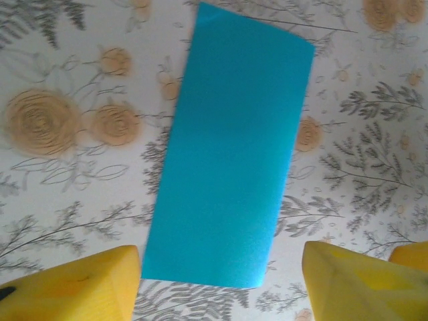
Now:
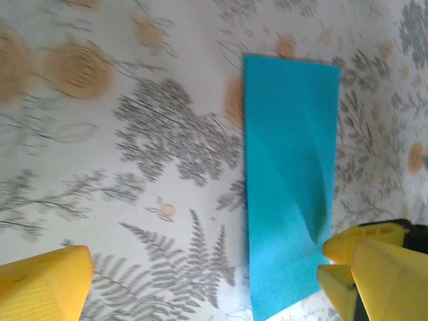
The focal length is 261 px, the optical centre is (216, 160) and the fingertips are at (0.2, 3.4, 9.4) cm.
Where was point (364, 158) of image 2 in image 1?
[391, 188]
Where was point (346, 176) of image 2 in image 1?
[369, 207]
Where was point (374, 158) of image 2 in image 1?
[404, 188]
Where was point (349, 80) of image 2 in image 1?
[370, 112]
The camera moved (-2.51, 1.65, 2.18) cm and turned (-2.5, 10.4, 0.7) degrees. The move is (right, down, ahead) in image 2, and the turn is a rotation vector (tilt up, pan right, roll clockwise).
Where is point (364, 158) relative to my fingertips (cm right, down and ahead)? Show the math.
Match in image 1: (391, 188)
Lens distortion: small
Corrected for the turn = (391, 188) rotated by (2.5, -10.4, -0.7) degrees = (329, 173)
Disparity in x = 329 − 364 = -35 px
Pixels from centre = 329 − 216 = 113 px
Depth = (focal length × move right − pixels from centre × move ahead) ÷ disparity = (261 × (-2.51) − 113 × 2.18) ÷ (-35) = (-655.11 − 246.34) ÷ (-35) = -901.45 ÷ (-35) = 25.8 cm
Right of the camera ≈ 14.8 cm
Down from the camera ≈ -0.3 cm
From the fingertips = (right, down, depth) − fingertips = (14.8, -0.3, 25.8) − (0.2, 3.4, 9.4) = (14.6, -3.7, 16.4) cm
If I closed now, would that point be between the fingertips? no
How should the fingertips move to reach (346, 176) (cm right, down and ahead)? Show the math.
Match in image 1: (369, 207)
Lens distortion: small
Corrected for the turn = (369, 207) rotated by (2.5, -10.4, -0.7) degrees = (311, 191)
Disparity in x = 311 − 346 = -35 px
Pixels from centre = 311 − 216 = 95 px
Depth = (focal length × move right − pixels from centre × move ahead) ÷ disparity = (261 × (-2.51) − 95 × 2.18) ÷ (-35) = (-655.11 − 207.1) ÷ (-35) = -862.21 ÷ (-35) = 24.6 cm
Right of the camera = (x − centre x) × depth ÷ focal length = (346 − 216) × 24.6 ÷ 261 = 12.3 cm
Down from the camera = (y − centre y) × depth ÷ focal length = (176 − 160) × 24.6 ÷ 261 = 1.5 cm
From the fingertips = (right, down, depth) − fingertips = (12.3, 1.5, 24.6) − (0.2, 3.4, 9.4) = (12.1, -1.9, 15.2) cm
If I closed now, would that point be between the fingertips? no
